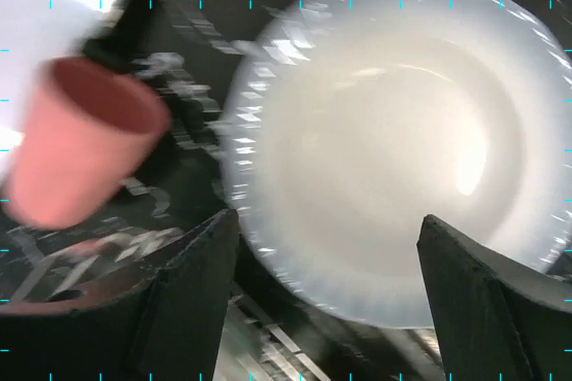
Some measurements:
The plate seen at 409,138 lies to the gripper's right.
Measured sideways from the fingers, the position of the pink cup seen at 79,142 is 148 mm left.
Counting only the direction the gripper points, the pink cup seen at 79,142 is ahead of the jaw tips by 87 mm.
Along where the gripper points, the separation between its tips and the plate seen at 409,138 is 102 mm.
